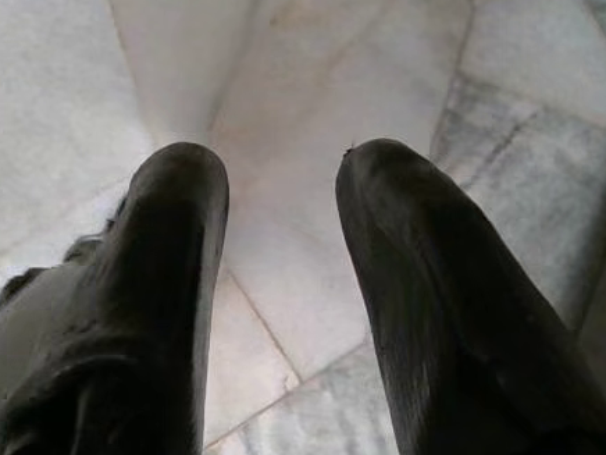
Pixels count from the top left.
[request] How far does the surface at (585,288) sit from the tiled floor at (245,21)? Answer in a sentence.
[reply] In the real scene, the tiled floor at (245,21) and the surface at (585,288) are separated by 20.6 in, point to point.
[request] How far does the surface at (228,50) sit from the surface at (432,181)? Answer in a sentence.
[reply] In the real scene, the surface at (432,181) and the surface at (228,50) are separated by 22.1 in, point to point.
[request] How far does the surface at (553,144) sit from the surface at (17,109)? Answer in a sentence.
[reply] In the real scene, the surface at (17,109) and the surface at (553,144) are separated by 24.0 in, point to point.
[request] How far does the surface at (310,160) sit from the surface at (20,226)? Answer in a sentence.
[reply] In the real scene, the surface at (20,226) and the surface at (310,160) are separated by 12.8 in, point to point.
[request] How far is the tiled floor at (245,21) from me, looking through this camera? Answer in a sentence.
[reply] The tiled floor at (245,21) has a depth from the camera of 23.7 in.
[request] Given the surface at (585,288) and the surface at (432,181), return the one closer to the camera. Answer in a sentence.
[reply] In the depth comparison of the surface at (585,288) and the surface at (432,181), the closer one is the surface at (432,181).
